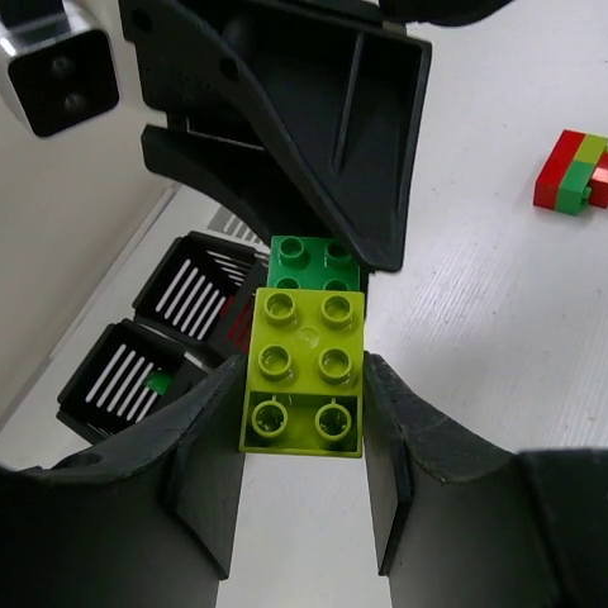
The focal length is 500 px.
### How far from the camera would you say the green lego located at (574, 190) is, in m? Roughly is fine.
Its depth is about 0.40m.

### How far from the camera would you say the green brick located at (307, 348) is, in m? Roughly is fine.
Its depth is about 0.13m.

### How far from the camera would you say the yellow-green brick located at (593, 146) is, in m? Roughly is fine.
Its depth is about 0.42m.

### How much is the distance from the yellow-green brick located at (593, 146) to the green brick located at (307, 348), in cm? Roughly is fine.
40cm

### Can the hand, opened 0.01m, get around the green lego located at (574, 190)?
No.

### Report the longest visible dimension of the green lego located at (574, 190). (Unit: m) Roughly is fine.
Roughly 0.04m at its longest.

